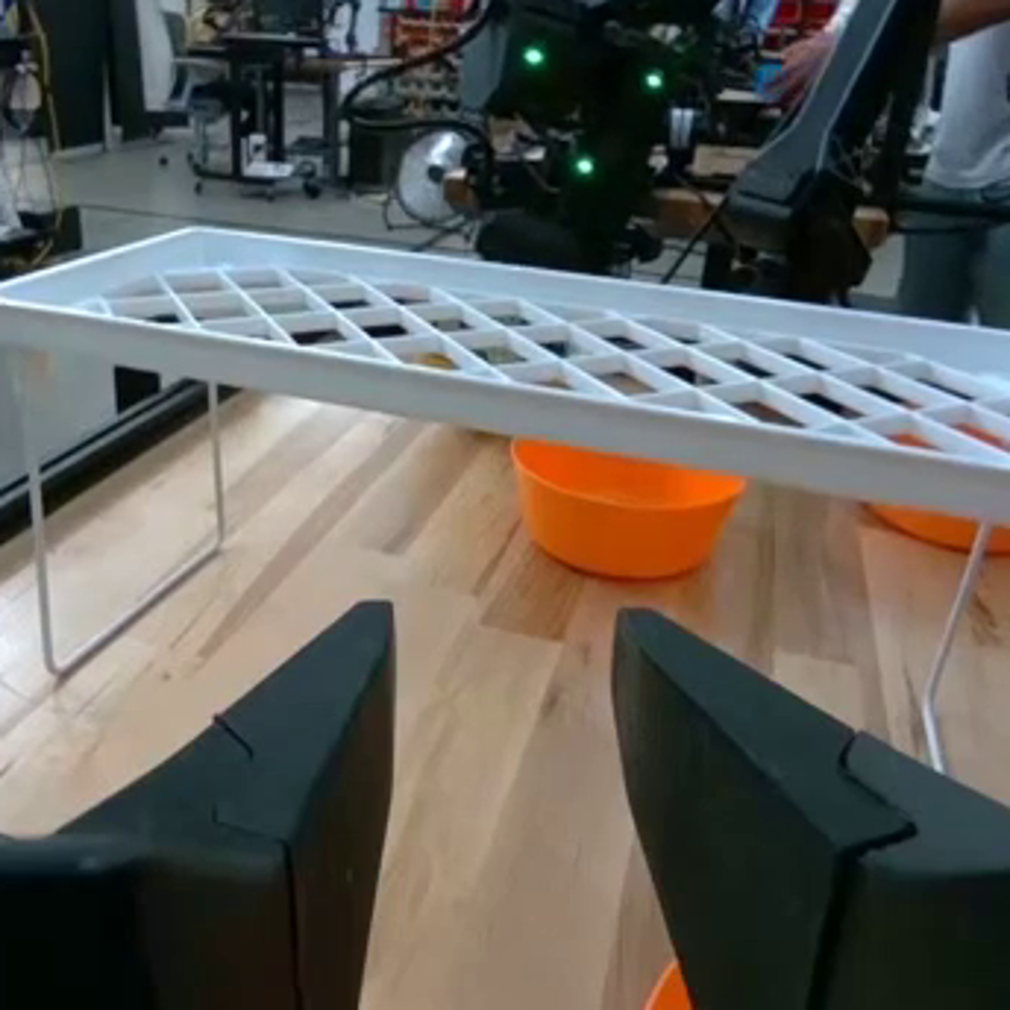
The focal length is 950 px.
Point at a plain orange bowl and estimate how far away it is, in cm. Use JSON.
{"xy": [620, 512], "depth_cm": 44.1}
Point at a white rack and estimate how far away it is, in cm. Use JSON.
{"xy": [967, 421], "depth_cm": 27.8}
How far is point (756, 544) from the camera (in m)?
0.51
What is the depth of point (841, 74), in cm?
64.4
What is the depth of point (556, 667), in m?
0.40
